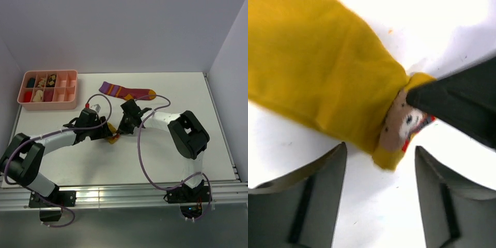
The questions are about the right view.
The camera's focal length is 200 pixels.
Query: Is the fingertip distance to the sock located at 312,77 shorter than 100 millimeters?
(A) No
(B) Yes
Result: B
